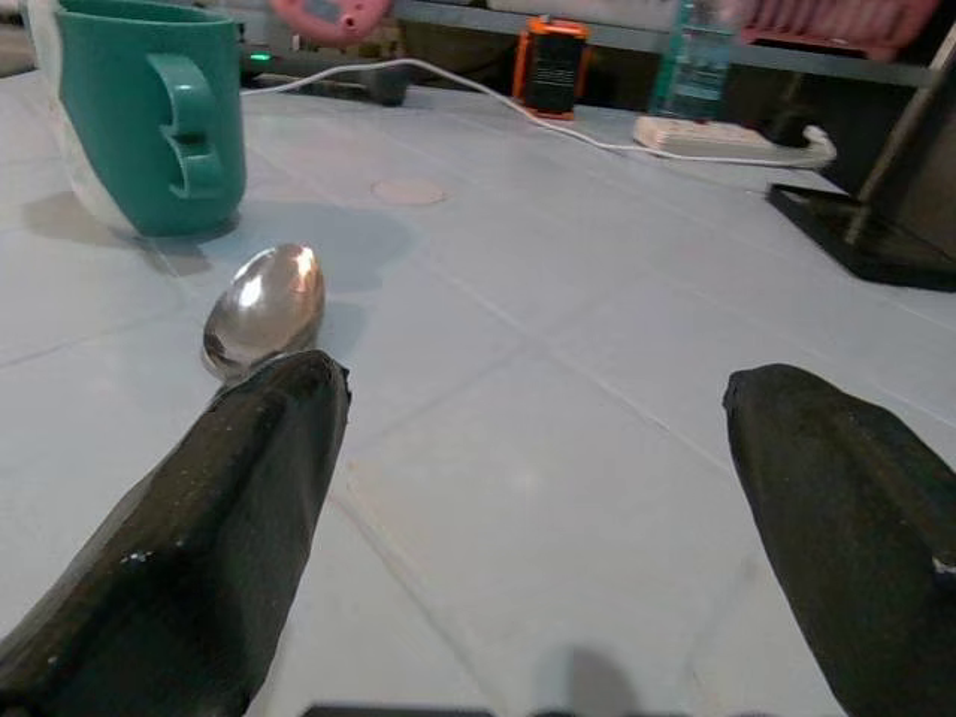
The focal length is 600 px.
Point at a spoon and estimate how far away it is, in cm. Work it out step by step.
Location: (266, 314)
Edges: (204, 338), (322, 281)
Apparent size = √((322 − 204)² + (338 − 281)²) = 131 px
Physical size ≈ 4.7 cm
Depth = focal length × physical size / apparent size = 600 × 4.7 / 131 = 21.5 cm
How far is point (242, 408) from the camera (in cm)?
7.1
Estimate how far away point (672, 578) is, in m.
0.164
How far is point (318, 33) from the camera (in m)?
0.602
